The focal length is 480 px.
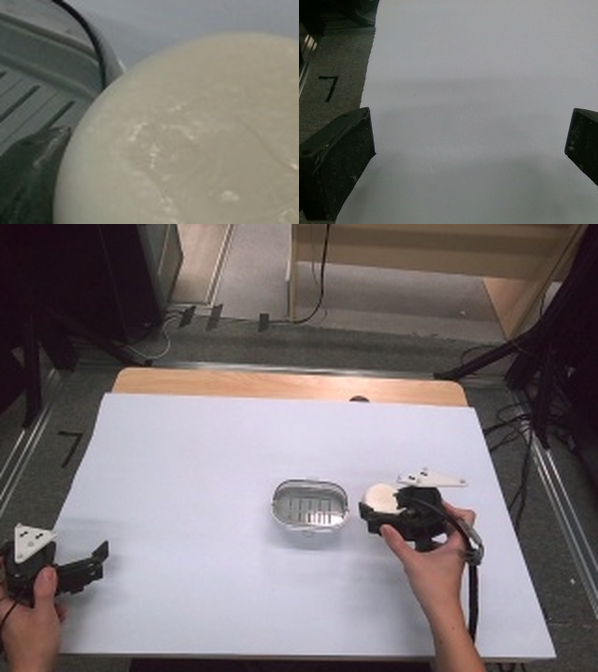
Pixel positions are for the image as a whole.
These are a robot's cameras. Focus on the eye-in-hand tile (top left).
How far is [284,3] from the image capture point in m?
0.210

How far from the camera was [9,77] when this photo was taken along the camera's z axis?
0.606 feet

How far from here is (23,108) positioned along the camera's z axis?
0.566ft

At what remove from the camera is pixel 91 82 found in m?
0.174

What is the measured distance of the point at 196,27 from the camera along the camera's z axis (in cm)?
21.4

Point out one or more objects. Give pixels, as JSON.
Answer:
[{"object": "round cream-white soap bar", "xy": [245, 212]}]

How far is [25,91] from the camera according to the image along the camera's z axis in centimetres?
17.9

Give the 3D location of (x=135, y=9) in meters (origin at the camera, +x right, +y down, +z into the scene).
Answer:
(-0.006, -0.048, 0.228)

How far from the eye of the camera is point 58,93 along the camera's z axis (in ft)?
0.582

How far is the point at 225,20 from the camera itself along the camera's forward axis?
21.2 cm

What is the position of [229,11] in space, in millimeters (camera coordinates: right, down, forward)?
(36, -45, 214)
